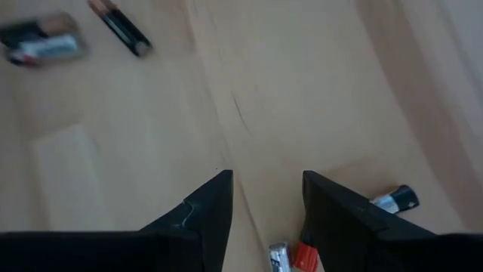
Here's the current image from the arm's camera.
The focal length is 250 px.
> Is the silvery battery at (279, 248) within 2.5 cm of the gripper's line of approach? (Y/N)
N
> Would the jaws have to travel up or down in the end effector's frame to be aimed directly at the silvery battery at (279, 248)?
Shift down.
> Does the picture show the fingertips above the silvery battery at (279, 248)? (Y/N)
Y.
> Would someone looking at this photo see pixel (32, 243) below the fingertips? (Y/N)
Y.
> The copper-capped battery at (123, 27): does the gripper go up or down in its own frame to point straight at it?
It's up in the gripper's frame.
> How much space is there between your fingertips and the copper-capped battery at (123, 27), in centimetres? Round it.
It measures 14 cm.
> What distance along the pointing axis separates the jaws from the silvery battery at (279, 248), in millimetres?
The silvery battery at (279, 248) is 16 mm ahead.
